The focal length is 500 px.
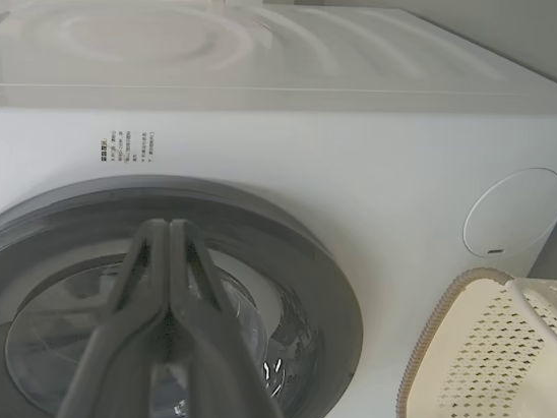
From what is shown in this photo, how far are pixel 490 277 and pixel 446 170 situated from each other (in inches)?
4.18

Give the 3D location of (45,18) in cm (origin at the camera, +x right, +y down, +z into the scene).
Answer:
(-30.6, -25.4, 60.6)

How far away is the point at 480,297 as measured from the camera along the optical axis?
0.580m

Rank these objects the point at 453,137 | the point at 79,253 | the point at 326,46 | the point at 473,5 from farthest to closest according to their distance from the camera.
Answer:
1. the point at 473,5
2. the point at 326,46
3. the point at 453,137
4. the point at 79,253

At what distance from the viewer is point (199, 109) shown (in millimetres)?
416

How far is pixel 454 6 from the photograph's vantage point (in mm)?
787

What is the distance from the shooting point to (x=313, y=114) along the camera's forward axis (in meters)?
0.446

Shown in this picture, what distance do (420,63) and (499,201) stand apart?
0.584 feet

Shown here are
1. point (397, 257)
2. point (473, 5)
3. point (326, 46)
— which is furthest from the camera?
point (473, 5)

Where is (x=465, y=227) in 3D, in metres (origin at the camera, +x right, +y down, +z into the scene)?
(0.183, 0.018, 0.567)

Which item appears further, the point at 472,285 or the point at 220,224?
the point at 472,285

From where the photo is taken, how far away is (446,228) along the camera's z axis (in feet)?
1.840

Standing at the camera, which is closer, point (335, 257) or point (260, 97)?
point (260, 97)

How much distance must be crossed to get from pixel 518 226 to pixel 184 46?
1.338 feet

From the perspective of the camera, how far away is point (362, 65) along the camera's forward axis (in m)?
0.585

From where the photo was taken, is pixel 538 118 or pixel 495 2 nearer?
pixel 538 118

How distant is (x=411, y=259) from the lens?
57.3cm

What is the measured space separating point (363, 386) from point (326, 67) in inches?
15.67

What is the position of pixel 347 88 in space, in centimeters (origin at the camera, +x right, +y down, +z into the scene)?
(6.2, -11.6, 50.7)

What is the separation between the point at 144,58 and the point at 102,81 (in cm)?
9.5

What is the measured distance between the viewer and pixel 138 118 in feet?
1.311

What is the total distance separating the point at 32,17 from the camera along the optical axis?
1.963 ft

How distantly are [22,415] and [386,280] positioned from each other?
17.65 inches
